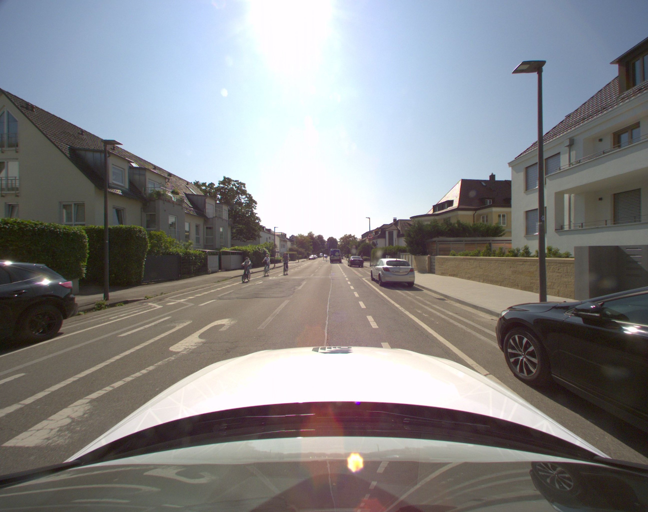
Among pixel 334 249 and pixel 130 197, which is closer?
pixel 130 197

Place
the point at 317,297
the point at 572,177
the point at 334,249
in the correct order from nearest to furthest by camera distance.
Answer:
the point at 317,297
the point at 572,177
the point at 334,249

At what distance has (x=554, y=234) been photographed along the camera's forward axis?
12833mm

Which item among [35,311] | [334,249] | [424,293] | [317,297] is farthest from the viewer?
[334,249]

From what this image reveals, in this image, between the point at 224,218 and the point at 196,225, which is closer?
the point at 196,225

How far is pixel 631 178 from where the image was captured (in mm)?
10615

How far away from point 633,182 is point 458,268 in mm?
8077

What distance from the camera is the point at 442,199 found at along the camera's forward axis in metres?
37.7

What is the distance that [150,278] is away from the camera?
14342 millimetres

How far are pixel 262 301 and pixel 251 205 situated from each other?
39.0 m

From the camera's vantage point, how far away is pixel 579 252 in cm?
716

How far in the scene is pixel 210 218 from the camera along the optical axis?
2948 cm

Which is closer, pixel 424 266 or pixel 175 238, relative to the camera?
pixel 424 266

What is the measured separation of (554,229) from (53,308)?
19.4 m

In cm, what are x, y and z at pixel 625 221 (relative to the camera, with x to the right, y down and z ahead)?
(1402, -153, 1143)

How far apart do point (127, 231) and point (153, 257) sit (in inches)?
95.5

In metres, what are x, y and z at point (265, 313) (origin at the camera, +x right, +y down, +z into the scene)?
(-1.69, 1.54, 6.46)

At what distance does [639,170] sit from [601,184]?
2.11 metres

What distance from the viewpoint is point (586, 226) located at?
12.7m

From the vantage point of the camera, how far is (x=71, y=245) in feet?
31.8

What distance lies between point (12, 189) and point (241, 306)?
21753mm

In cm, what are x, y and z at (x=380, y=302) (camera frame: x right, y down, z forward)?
(166, 150, 773)

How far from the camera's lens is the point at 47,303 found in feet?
16.5
